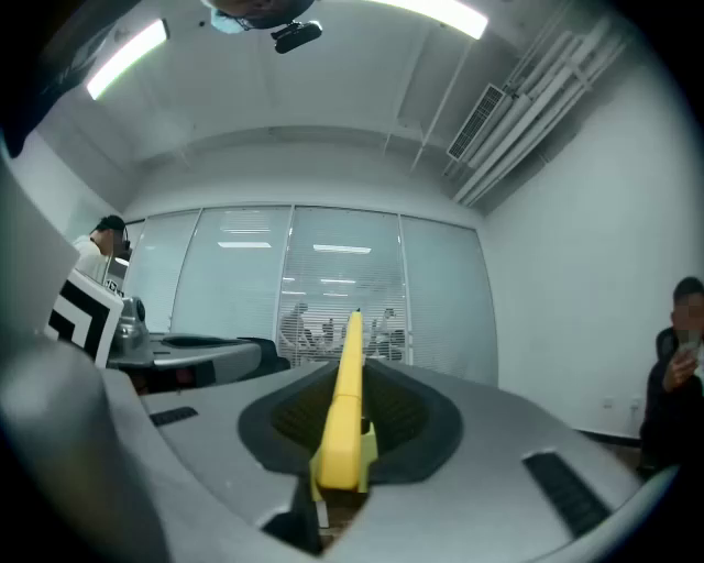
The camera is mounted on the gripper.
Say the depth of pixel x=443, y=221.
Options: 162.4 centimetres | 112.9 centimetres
162.4 centimetres
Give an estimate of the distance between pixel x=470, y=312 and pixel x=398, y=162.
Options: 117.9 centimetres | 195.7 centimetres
195.7 centimetres
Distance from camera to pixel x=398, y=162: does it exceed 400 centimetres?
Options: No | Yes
No
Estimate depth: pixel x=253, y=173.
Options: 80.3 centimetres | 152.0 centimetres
152.0 centimetres
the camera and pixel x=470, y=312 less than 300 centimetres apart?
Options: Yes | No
Yes
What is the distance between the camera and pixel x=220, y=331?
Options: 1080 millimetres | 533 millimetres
1080 millimetres
